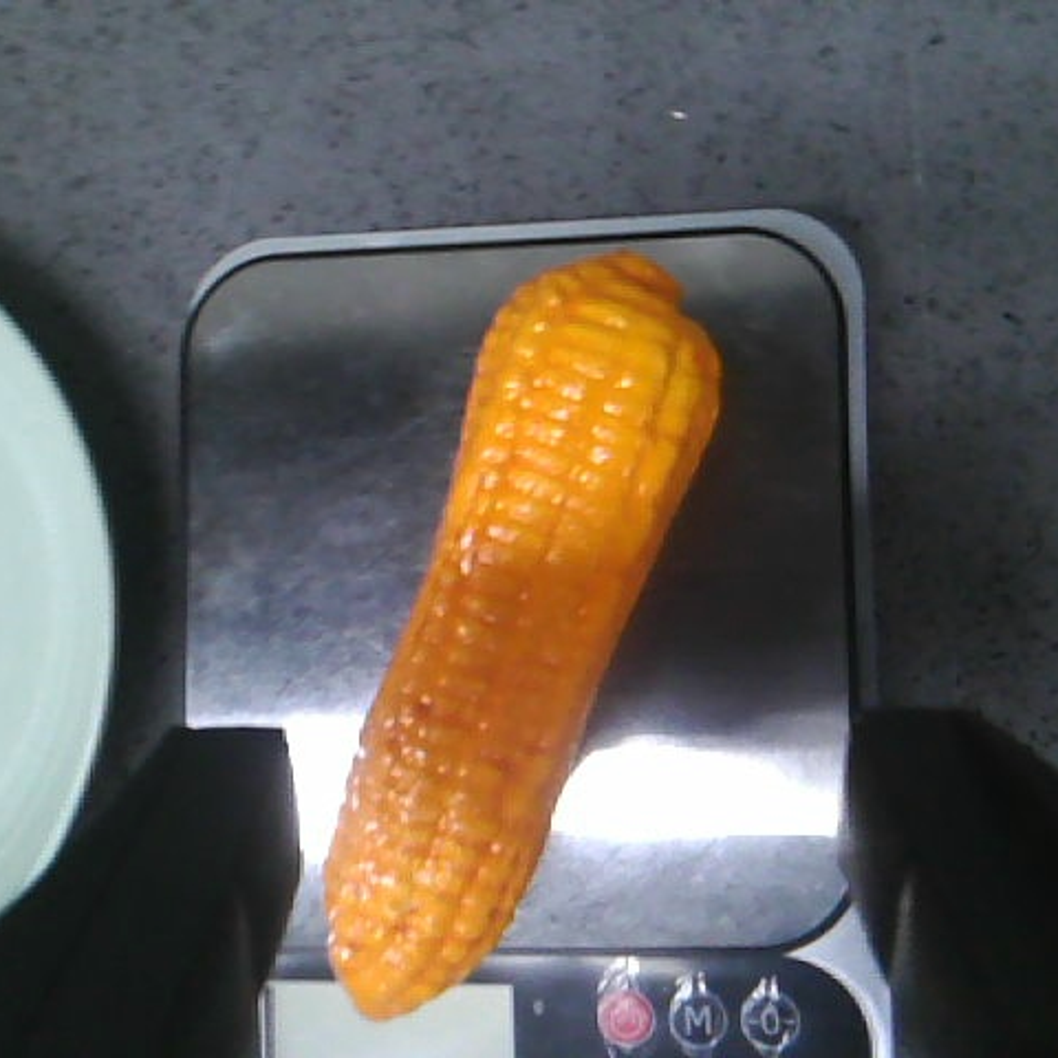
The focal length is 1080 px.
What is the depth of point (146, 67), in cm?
27.4
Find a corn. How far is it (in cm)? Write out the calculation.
Position in the image: (591, 397)
Edges: (352, 995), (648, 261)
Apparent size = sqrt((648 - 352)**2 + (995 - 261)**2) = 791 px
Actual size ~ 13.6 cm
Distance from the camera = focal length * actual size / apparent size = 1080 * 13.6 / 791 = 18.6 cm
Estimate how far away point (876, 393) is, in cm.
25.0
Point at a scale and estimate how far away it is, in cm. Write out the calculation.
Position in the image: (686, 924)
Edges: (188, 658), (866, 632)
Apparent size = sqrt((866 - 188)**2 + (658 - 632)**2) = 678 px
Actual size ~ 13.8 cm
Distance from the camera = focal length * actual size / apparent size = 1080 * 13.8 / 678 = 22.0 cm
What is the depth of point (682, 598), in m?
0.22
